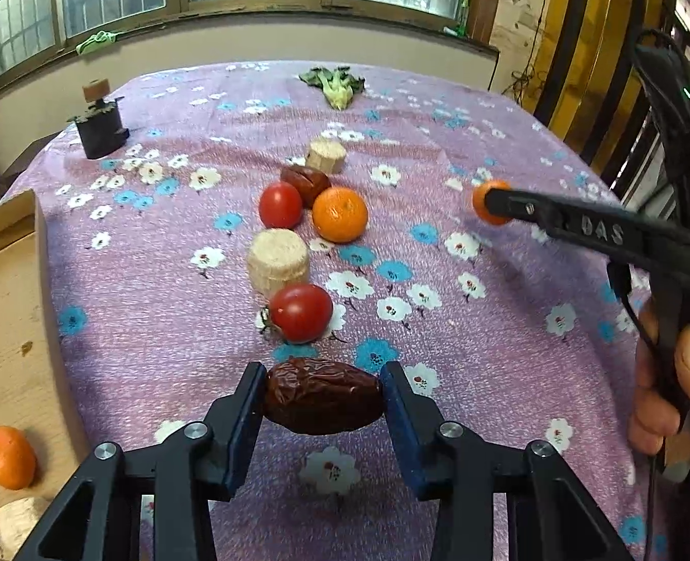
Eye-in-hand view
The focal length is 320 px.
Tell me the distance from the camera to the surface at (266, 63).
(a) 526 millimeters (b) 263 millimeters
a
How far from the surface at (523, 436) is the surface at (527, 402)?
(a) 40 millimeters (b) 22 millimeters
b
Based on this photo, what's the distance between the surface at (266, 63) and the surface at (271, 271)?
(a) 101 millimeters (b) 587 millimeters (c) 327 millimeters (d) 182 millimeters
b
